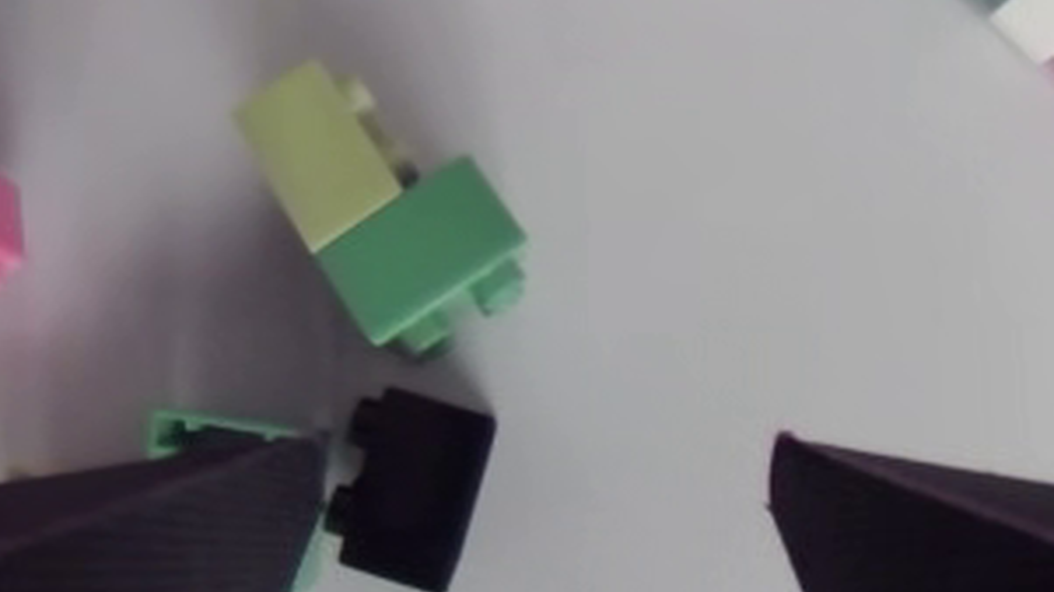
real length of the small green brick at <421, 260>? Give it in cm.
Roughly 3.2 cm.
